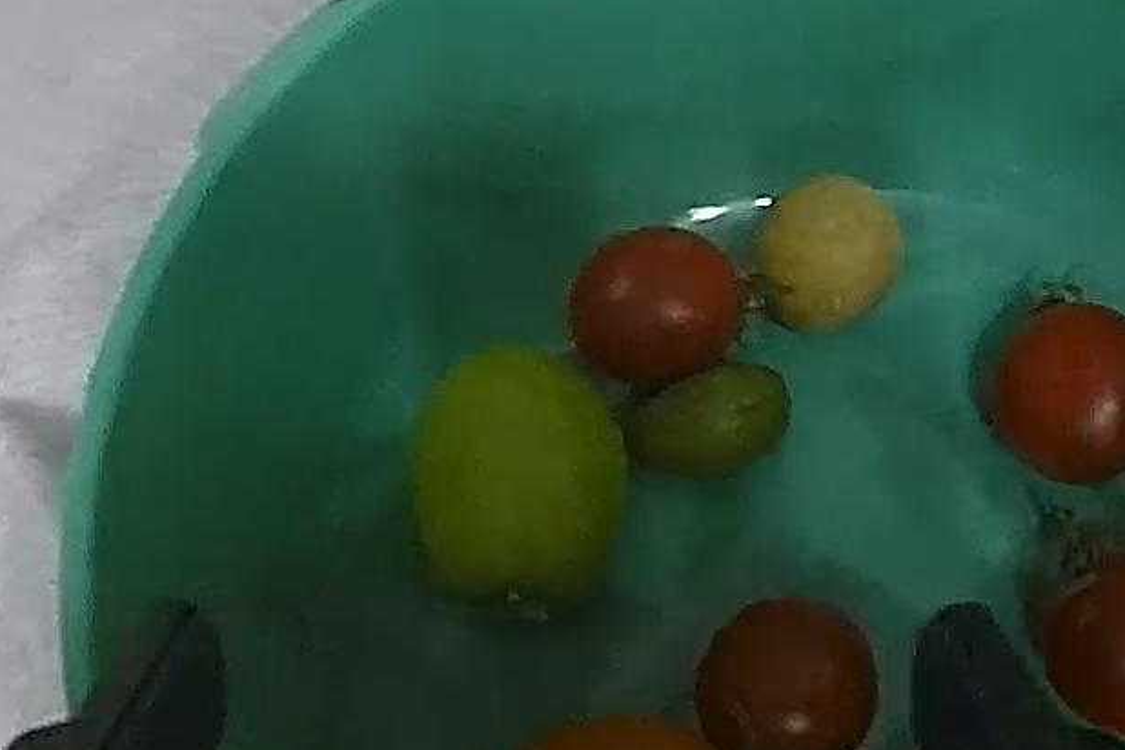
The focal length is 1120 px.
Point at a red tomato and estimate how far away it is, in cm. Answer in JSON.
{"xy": [652, 303], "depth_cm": 19.2}
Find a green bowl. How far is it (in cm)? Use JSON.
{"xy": [1087, 73], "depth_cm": 17.9}
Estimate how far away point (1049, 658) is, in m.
0.16
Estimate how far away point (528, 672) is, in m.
0.18
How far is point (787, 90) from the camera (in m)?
0.20
